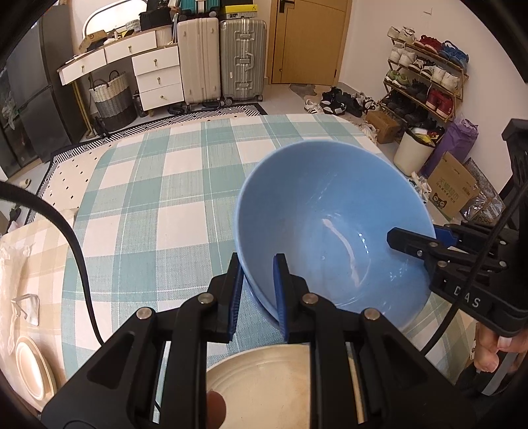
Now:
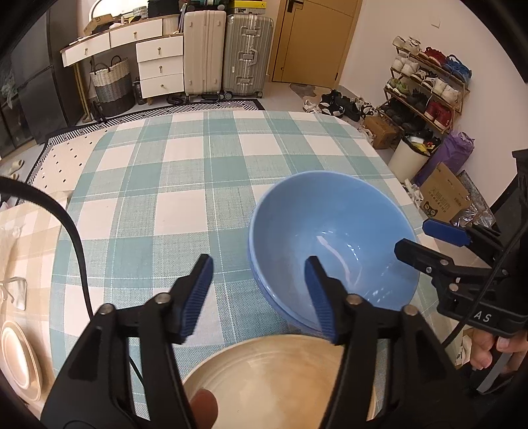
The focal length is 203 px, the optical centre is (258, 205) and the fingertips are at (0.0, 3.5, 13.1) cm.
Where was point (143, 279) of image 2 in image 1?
[148, 293]
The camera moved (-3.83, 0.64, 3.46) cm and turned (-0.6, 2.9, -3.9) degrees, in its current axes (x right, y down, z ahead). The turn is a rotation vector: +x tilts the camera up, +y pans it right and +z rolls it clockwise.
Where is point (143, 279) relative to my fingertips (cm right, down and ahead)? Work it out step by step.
Match in image 1: (148, 293)
Lens distortion: too large to triangulate
Depth: about 24.9 cm
Right of the camera: about -17.0 cm
Down from the camera: about 10.9 cm
From the fingertips = (right, down, depth) - fingertips = (-17.0, 10.9, 24.9) - (0.0, 3.5, 13.1) = (-17.0, 7.4, 11.8) cm
Between the fingers? no
